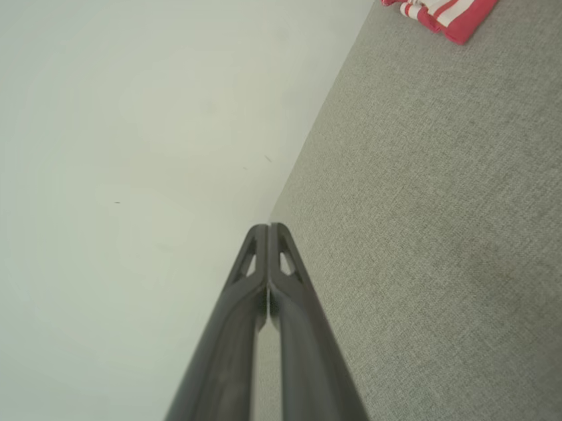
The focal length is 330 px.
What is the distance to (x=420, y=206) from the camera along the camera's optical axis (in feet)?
0.69

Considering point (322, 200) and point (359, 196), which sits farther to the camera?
point (322, 200)

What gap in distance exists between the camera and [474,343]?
0.15 metres

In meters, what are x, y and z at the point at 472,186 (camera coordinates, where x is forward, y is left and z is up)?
(0.178, -0.106, 0.013)

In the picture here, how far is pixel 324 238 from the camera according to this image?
0.31 metres

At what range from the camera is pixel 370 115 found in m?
0.31

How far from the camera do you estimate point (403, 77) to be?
276 mm

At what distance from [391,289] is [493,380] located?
0.08m

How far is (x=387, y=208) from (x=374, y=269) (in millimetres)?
46

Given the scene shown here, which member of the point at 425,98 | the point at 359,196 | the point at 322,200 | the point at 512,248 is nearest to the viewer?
the point at 512,248

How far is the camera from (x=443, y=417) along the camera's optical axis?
0.508ft

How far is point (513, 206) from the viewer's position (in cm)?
15.5

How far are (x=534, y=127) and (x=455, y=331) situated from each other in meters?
0.11

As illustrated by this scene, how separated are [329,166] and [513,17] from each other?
0.20 metres

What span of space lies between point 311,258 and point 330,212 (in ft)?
0.16

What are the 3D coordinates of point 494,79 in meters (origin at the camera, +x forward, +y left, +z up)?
(0.188, -0.123, 0.076)

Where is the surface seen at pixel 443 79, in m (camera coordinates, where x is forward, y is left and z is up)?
(0.228, -0.113, 0.091)

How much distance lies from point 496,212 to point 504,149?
0.113 ft

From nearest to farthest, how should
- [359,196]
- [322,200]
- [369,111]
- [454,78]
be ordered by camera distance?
[454,78]
[359,196]
[369,111]
[322,200]

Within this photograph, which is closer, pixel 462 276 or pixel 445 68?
pixel 462 276

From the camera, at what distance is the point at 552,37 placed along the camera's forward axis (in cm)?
16.2

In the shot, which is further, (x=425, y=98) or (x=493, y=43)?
(x=425, y=98)

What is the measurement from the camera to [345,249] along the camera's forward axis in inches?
10.68
